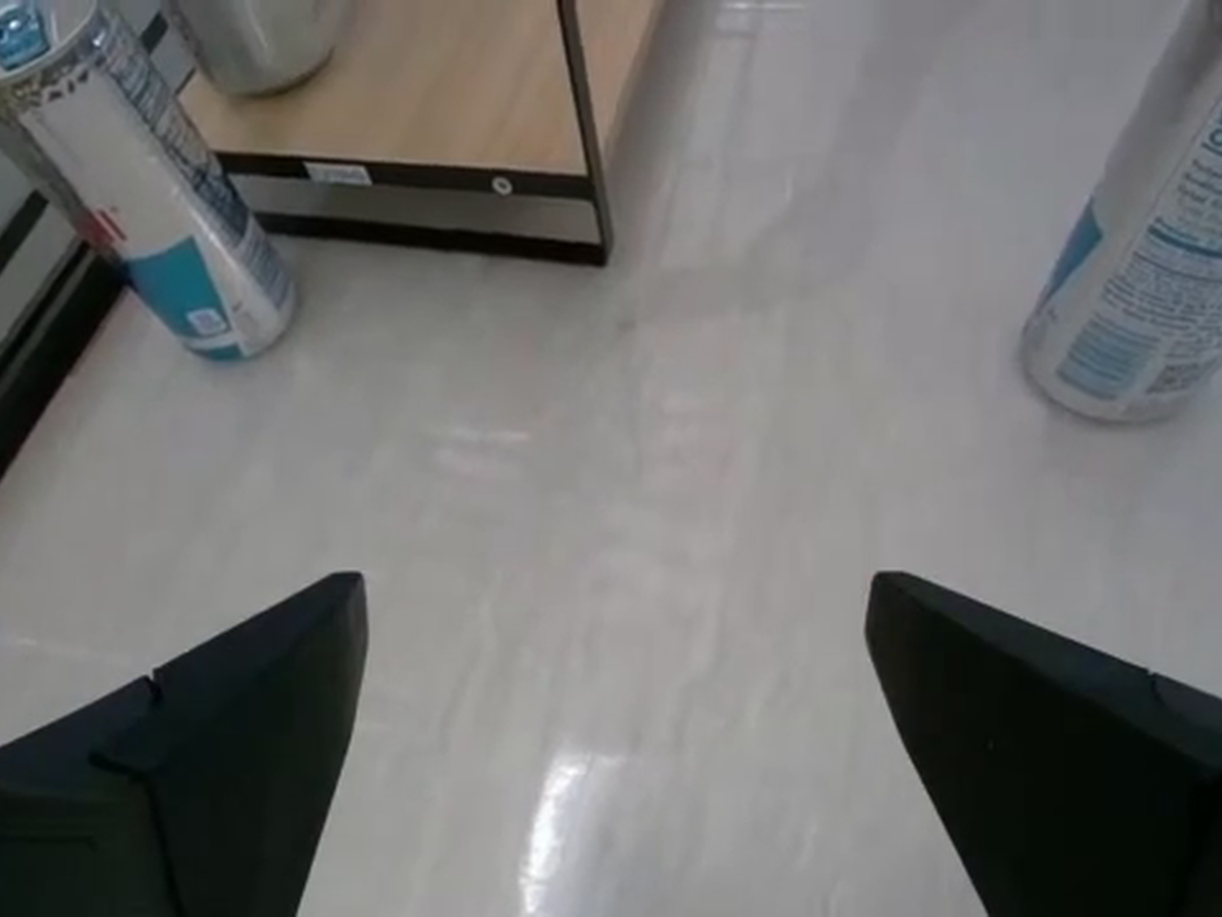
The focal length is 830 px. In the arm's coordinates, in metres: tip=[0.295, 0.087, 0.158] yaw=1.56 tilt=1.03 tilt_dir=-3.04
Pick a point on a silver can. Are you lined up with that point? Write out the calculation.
Silver can: pixel (260, 42)
Spot straight below the gripper: (683, 870)
Error right in the image ≈ -0.128 m
Error up in the image ≈ 0.273 m
Image right, in the arm's axes = (cos(yaw), sin(yaw)) = (cos(1.56), sin(1.56)) = (0.011, 1.000)
Image up, in the arm's axes = (-sin(yaw), cos(yaw)) = (-1.000, 0.011)
Move = error right * image right + error up * image up = -0.128 * (0.011, 1.000) + 0.273 * (-1.000, 0.011) = (-0.274, -0.125) m
Goal = tip + move = (0.295, 0.087) + (-0.274, -0.125) = (0.021, -0.038) m
Length of the move = sqrt((-0.274)^2 + (-0.125)^2) = 0.301 m
Lined up (within 0.02 m)? 0.301 >= 0.02, so no
